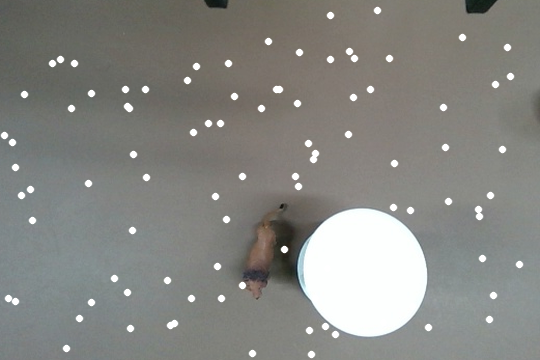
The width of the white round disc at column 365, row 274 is 12 cm.
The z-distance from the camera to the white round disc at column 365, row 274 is 37 cm.
